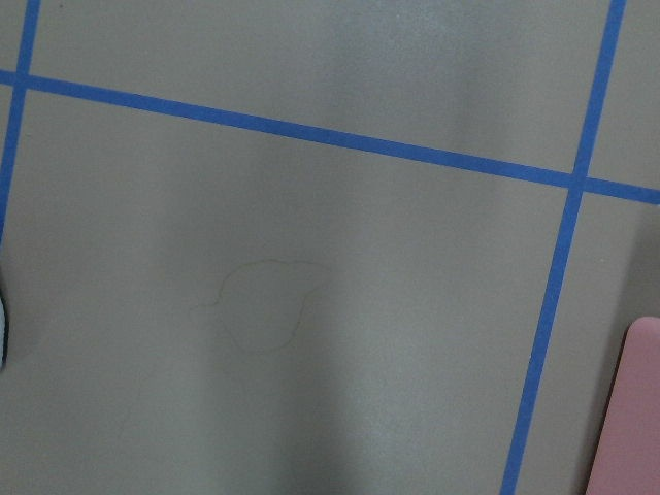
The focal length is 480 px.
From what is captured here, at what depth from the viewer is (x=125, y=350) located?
0.348m

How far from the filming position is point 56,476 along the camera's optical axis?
357mm

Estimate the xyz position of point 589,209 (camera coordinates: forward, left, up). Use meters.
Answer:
(0.324, -0.176, 0.025)

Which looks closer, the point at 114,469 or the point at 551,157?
the point at 551,157

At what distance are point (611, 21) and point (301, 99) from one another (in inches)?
8.41

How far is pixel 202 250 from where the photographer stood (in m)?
0.341

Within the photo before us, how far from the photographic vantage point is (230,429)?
1.139ft

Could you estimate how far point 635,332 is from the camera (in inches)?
12.37

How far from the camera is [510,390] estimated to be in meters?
0.334

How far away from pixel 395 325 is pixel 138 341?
0.612ft

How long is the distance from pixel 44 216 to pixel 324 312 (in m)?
0.215

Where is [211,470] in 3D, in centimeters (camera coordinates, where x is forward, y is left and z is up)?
(35.0, 8.8, -16.5)

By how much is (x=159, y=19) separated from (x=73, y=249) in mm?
175

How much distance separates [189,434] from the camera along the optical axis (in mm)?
349

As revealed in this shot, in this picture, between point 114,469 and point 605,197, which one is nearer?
point 605,197

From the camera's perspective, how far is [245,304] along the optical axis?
1.121 feet

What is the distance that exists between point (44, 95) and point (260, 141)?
160 millimetres

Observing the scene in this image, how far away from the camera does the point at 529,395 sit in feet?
1.092

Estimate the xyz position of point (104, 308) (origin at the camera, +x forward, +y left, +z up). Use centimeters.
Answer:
(34.8, 16.5, -4.6)
